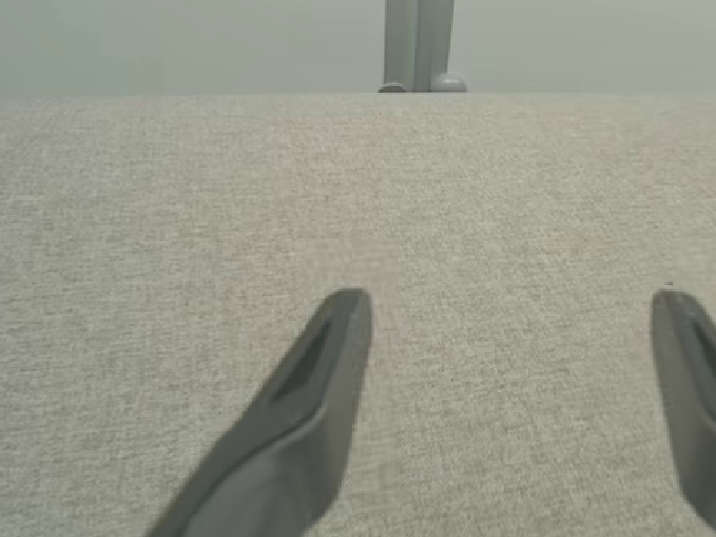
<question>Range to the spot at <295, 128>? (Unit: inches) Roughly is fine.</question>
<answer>Somewhere near 14 inches.</answer>
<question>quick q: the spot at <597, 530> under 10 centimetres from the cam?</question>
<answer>no</answer>
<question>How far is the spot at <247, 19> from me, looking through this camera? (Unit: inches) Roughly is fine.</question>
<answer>Close to 26 inches.</answer>
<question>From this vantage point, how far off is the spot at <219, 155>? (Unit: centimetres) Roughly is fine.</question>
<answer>Roughly 32 centimetres from the viewpoint.</answer>
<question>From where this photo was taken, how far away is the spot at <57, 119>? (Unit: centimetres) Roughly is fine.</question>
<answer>Maybe 35 centimetres.</answer>
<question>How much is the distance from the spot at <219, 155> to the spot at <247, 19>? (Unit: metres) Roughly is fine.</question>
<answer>It comes to 0.39 metres.</answer>
